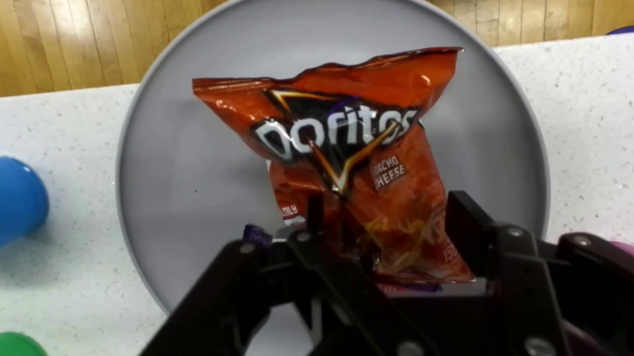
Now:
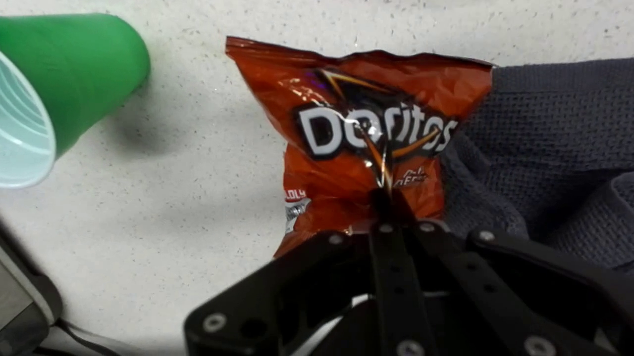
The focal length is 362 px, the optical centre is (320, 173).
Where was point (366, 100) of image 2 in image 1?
moved
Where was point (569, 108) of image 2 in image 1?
out of view
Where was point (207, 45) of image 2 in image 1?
out of view
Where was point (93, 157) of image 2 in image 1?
out of view
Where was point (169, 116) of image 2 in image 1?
out of view
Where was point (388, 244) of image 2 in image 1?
on the gripper
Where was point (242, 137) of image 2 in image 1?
out of view
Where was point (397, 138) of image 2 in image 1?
moved
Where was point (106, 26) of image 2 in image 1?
out of view
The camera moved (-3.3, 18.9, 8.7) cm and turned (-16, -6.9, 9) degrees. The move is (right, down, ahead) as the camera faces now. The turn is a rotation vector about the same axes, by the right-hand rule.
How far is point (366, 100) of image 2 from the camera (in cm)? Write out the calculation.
Match in image 1: it moved, so can't triangulate
Estimated depth ≈ 13.5 cm
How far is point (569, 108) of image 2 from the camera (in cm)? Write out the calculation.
Match in image 1: out of view, so can't triangulate
Estimated depth ≈ 23.7 cm
